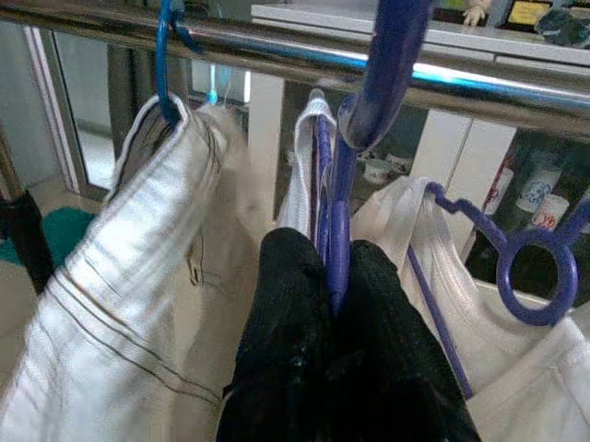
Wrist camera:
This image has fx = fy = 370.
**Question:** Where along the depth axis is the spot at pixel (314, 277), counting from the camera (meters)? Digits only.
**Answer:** 0.073

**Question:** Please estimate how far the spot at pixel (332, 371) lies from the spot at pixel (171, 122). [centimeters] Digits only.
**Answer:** 17.6

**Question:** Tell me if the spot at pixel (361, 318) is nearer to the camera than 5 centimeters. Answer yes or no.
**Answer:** no

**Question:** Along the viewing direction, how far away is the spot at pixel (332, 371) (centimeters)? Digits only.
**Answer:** 6.2

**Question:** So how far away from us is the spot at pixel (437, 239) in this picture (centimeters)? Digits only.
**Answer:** 25.8

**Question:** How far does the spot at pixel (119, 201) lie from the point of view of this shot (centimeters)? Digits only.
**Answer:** 16.5

